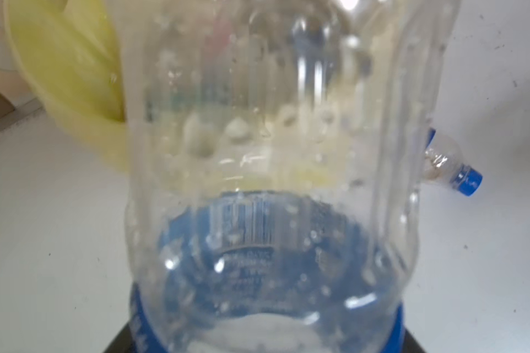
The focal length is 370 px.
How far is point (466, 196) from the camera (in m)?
0.448
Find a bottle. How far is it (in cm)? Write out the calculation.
Position in the image: (448, 171)
Endpoints: (424, 152), (479, 172)
Apparent size = √((479 − 424)² + (172 − 152)²) = 59 px
True size ≈ 6.8 cm
Depth = focal length × true size / apparent size = 370 × 6.8 / 59 = 42.6 cm
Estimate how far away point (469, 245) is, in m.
0.427
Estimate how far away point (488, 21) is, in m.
0.539
